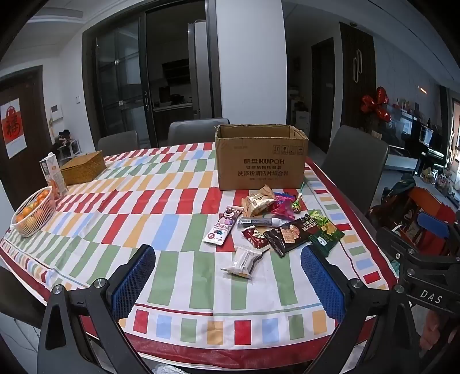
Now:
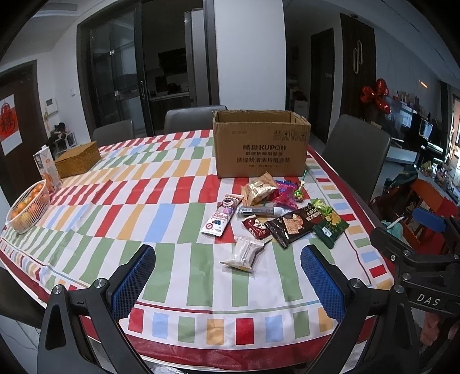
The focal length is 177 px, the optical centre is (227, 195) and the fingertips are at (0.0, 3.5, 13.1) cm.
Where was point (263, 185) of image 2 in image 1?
[262, 198]
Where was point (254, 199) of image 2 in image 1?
[254, 211]
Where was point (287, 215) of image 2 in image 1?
[284, 225]
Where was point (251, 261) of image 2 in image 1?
[250, 268]
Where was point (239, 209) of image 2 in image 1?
[239, 220]
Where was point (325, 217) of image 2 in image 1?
[320, 227]
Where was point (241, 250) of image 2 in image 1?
[241, 258]
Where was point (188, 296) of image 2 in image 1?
[190, 300]
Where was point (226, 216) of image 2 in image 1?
[227, 226]
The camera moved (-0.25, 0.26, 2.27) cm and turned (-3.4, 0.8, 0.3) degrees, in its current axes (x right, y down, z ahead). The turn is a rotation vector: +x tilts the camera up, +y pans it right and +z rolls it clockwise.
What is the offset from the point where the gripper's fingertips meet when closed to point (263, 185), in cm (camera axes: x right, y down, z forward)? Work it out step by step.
In image 1: (262, 198)
Lens distortion: small
Corrected for the turn = (262, 198) rotated by (3.4, -0.8, -0.3) degrees = (259, 187)
Disparity in x = 259 - 263 = -4 px, too small to triangulate
Depth ≈ 36.0 cm
Right of the camera = (x - centre x) × depth / focal length = (263 - 227) × 36.0 / 177 = 7.3 cm
Down from the camera = (y - centre y) × depth / focal length = (185 - 195) × 36.0 / 177 = -2.0 cm
Offset = (right, down, depth) - fingertips = (7.3, -2.0, 36.0) - (0.0, 3.5, 13.1) = (7.3, -5.5, 22.9) cm
Would closing now pinch that exact spot? no
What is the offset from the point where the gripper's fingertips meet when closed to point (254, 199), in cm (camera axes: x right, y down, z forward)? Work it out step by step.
In image 1: (254, 211)
Lens distortion: small
Corrected for the turn = (254, 211) rotated by (3.4, -0.8, -0.3) degrees = (251, 200)
Disparity in x = 251 - 254 = -3 px, too small to triangulate
Depth ≈ 35.9 cm
Right of the camera = (x - centre x) × depth / focal length = (254 - 227) × 35.9 / 177 = 5.5 cm
Down from the camera = (y - centre y) × depth / focal length = (199 - 195) × 35.9 / 177 = 0.8 cm
Offset = (right, down, depth) - fingertips = (5.5, 0.8, 35.9) - (0.0, 3.5, 13.1) = (5.5, -2.7, 22.8) cm
Would closing now pinch that exact spot? no
